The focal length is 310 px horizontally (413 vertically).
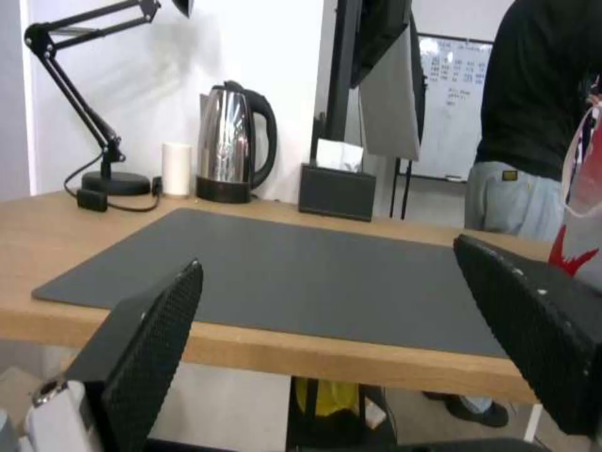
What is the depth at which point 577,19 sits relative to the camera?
101.4 centimetres

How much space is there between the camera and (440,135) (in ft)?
8.625

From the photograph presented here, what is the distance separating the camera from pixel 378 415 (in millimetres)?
1285

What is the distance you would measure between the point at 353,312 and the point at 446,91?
268.4 centimetres

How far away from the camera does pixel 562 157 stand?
113.4 cm

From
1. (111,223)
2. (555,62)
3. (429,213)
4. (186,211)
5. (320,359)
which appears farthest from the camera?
(429,213)

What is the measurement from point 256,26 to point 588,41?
3.541 ft

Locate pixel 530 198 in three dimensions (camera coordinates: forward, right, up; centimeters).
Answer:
(116.8, 88.2, 8.9)

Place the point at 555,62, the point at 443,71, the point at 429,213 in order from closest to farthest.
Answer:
1. the point at 555,62
2. the point at 443,71
3. the point at 429,213

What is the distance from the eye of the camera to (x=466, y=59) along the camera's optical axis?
2.504 metres

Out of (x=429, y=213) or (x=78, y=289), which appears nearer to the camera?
(x=78, y=289)

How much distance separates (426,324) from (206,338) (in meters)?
0.224

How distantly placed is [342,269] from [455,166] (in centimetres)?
260.3

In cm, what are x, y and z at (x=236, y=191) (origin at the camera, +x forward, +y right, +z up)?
(78.3, -16.3, 7.3)

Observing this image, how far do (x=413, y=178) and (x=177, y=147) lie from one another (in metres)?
2.555

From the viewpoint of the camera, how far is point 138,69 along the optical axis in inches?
34.14

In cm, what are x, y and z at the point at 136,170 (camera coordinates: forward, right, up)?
(90.6, -48.6, 13.1)

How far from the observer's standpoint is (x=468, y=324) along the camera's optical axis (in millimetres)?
341

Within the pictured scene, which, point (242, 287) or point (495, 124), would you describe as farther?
point (495, 124)

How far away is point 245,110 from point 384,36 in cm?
42.7

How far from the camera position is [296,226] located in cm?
65.8

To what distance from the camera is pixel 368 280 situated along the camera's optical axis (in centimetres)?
42.1

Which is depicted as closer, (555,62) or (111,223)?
(111,223)
